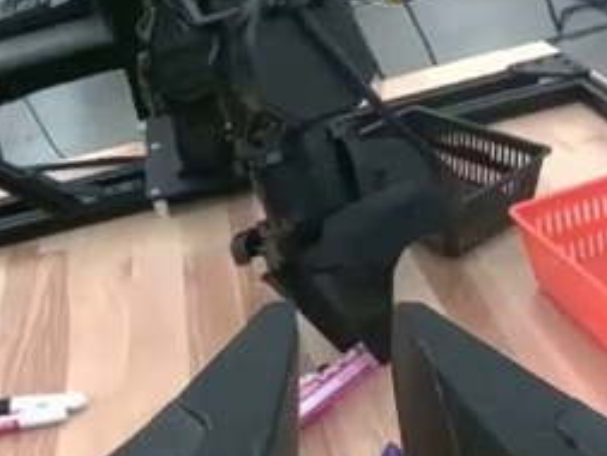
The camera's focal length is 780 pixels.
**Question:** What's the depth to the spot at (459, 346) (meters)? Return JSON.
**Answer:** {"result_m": 0.09}

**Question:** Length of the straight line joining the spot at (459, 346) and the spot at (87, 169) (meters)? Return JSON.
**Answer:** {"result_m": 0.78}

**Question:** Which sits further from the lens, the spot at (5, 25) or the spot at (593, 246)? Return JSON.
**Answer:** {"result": "spot at (5, 25)"}

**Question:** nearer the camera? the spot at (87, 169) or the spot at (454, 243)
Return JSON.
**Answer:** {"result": "spot at (454, 243)"}

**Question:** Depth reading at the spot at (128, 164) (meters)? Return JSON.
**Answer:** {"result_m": 0.79}

